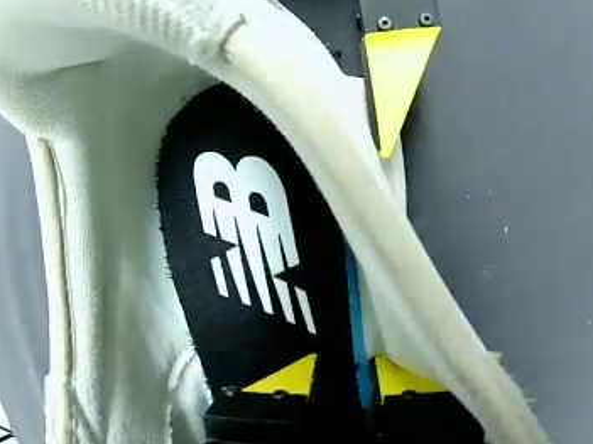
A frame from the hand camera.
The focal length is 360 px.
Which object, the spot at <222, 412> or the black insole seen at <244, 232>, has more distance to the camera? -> the black insole seen at <244, 232>
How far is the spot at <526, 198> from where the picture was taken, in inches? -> approximately 4.3 in
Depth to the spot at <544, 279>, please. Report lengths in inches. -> approximately 4.2 in
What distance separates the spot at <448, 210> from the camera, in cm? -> approximately 11.9 cm
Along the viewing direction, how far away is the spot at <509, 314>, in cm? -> approximately 11.2 cm
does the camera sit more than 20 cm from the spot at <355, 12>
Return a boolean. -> false
